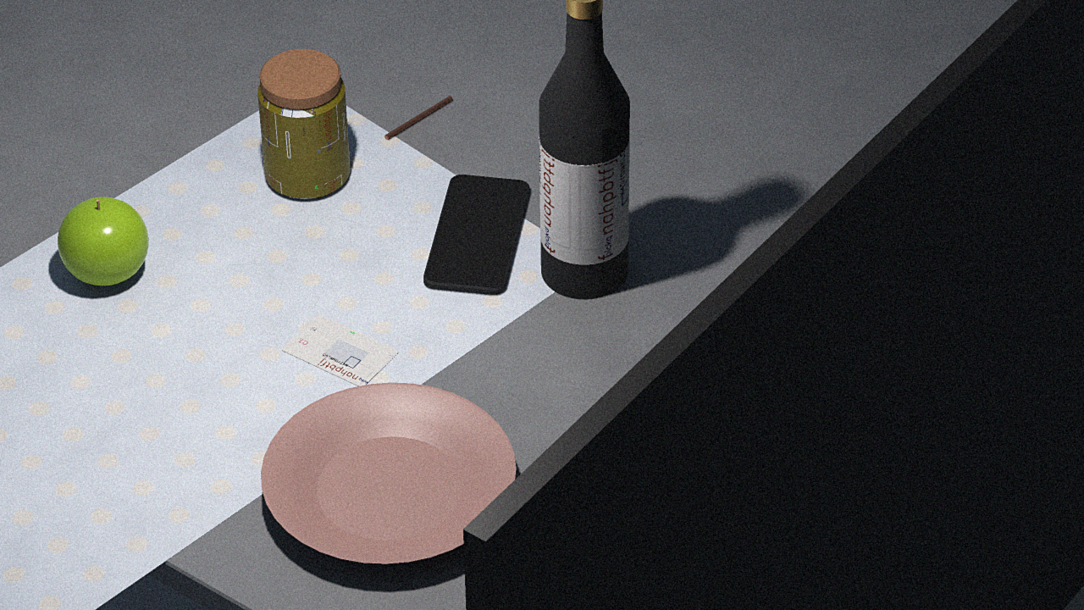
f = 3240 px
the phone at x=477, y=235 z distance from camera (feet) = 9.3
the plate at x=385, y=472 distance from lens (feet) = 8.6
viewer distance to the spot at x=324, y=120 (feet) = 9.3
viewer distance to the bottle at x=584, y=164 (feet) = 8.8
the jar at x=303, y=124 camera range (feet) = 9.3
